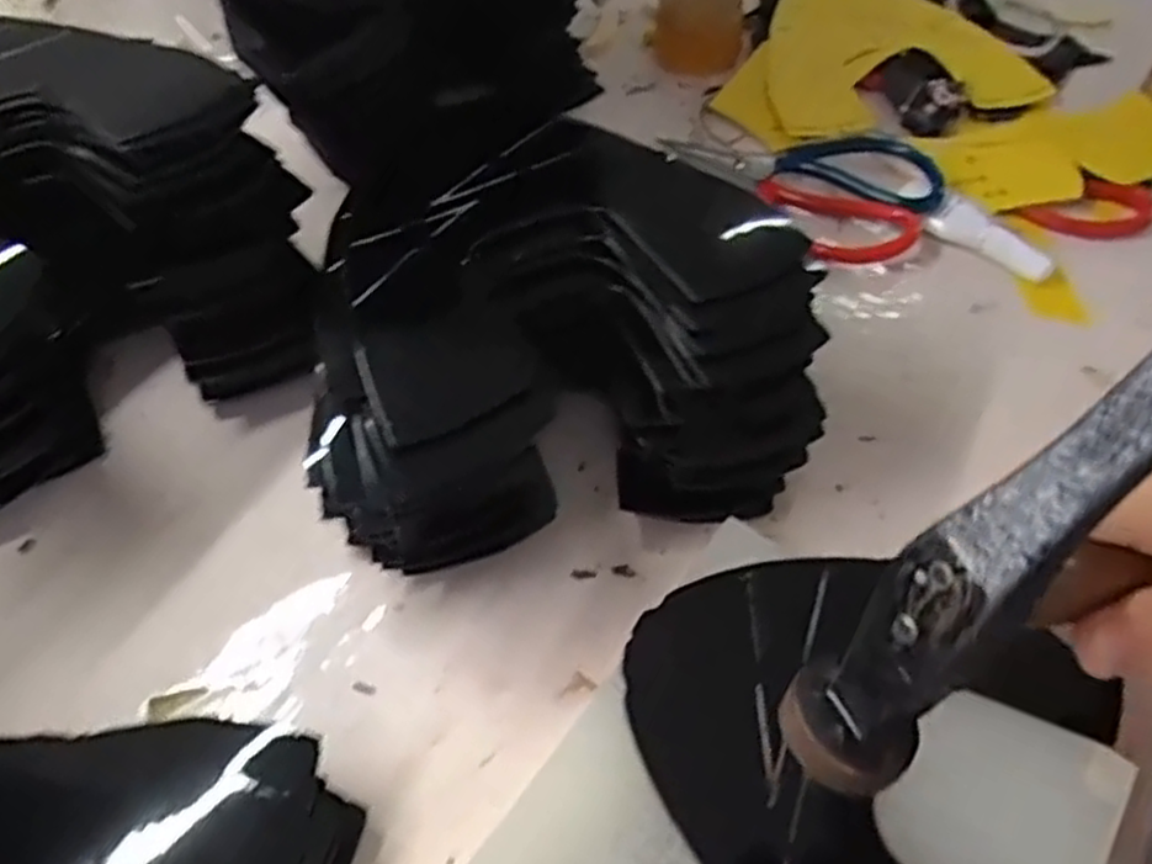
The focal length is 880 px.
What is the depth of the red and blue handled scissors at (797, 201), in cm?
56.0
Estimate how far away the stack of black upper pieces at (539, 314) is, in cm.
41.2
